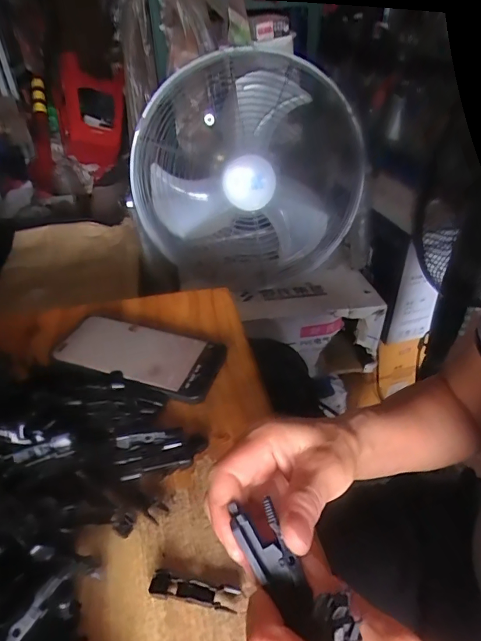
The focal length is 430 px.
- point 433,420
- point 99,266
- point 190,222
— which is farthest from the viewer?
point 99,266

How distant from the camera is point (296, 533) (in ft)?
0.69

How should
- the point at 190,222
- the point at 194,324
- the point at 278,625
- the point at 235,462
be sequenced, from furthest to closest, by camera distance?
the point at 190,222 > the point at 194,324 > the point at 235,462 > the point at 278,625

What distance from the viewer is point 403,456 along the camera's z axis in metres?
0.34

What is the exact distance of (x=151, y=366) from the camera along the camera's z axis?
0.41 meters

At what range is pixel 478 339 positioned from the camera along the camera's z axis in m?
0.34

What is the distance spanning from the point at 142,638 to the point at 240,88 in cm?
70.4

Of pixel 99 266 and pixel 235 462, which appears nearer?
pixel 235 462

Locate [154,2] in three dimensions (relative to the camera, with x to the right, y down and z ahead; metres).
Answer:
(-0.111, -0.408, 0.554)

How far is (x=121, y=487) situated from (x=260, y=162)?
641 mm

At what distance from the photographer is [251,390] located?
1.344ft

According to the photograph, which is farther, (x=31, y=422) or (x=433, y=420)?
(x=433, y=420)

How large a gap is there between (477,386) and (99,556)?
314 millimetres

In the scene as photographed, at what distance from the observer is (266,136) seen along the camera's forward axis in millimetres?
767

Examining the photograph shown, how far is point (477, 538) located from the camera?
0.36 m

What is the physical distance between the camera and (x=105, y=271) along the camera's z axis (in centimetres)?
110.8

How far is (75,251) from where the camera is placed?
1.24m

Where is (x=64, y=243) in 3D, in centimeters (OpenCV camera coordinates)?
(-49.4, -21.7, 121.4)

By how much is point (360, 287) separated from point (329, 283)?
0.07 metres

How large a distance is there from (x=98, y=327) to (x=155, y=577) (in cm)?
26.1

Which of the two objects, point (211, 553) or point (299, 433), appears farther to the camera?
point (211, 553)

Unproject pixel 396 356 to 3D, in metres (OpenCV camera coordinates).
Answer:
(0.403, 0.093, 1.118)

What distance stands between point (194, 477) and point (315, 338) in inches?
24.75
